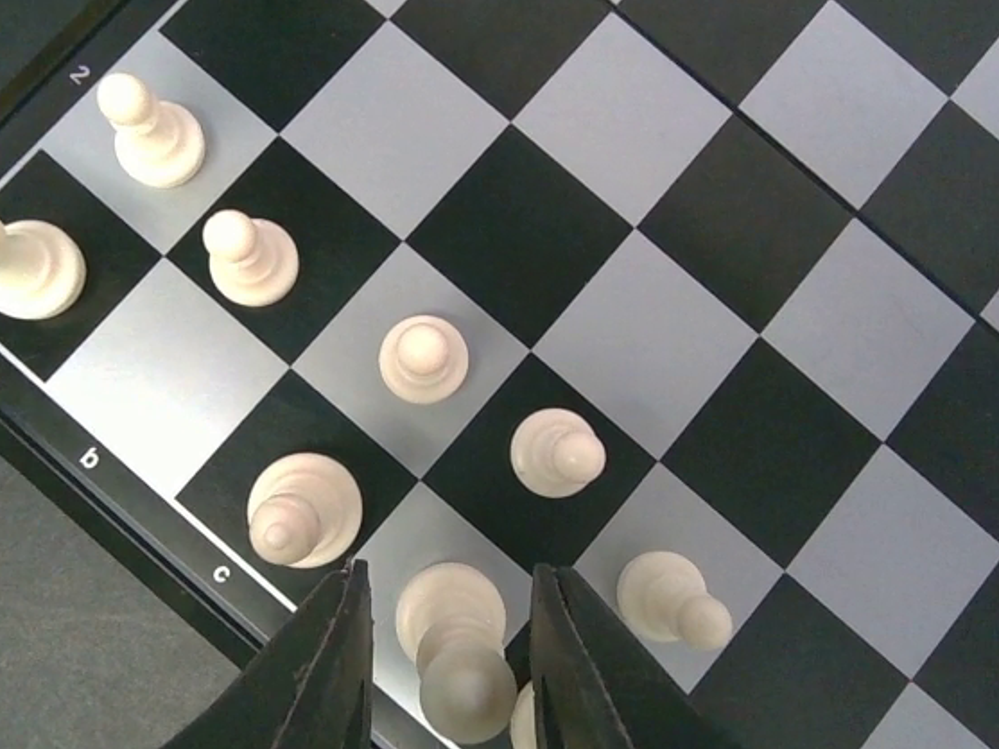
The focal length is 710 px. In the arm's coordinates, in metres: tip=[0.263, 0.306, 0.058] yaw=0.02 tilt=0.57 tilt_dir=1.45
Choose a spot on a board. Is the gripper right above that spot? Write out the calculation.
Board: at (693, 172)
Where the gripper would land: (439, 574)
Gap right in the image ≈ 0.050 m
Gap up in the image ≈ 0.074 m
Image right, in the arm's axes = (cos(yaw), sin(yaw)) = (cos(0.02), sin(0.02)) = (1.000, 0.020)
Image up, in the arm's axes = (-sin(yaw), cos(yaw)) = (-0.020, 1.000)
Move = gap right × image right + gap up × image up = 0.050 × (1.000, 0.020) + 0.074 × (-0.020, 1.000) = (0.049, 0.075) m
Target = tip + move = (0.263, 0.306) + (0.049, 0.075) = (0.312, 0.381) m
Length of the move = √(0.049² + 0.075²) = 0.090 m
Lined up (within 0.02 m)? 0.090 ≥ 0.02, so no
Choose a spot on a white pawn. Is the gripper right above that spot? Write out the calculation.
White pawn: at (253, 262)
Where the gripper would land: (439, 574)
Gap right in the image ≈ -0.031 m
Gap up in the image ≈ 0.053 m
Image right, in the arm's axes = (cos(yaw), sin(yaw)) = (cos(0.02), sin(0.02)) = (1.000, 0.020)
Image up, in the arm's axes = (-sin(yaw), cos(yaw)) = (-0.020, 1.000)
Move = gap right × image right + gap up × image up = -0.031 × (1.000, 0.020) + 0.053 × (-0.020, 1.000) = (-0.032, 0.052) m
Target = tip + move = (0.263, 0.306) + (-0.032, 0.052) = (0.231, 0.358) m
Length of the move = √((-0.032)² + 0.052²) = 0.061 m
Lined up (within 0.02 m)? 0.061 ≥ 0.02, so no
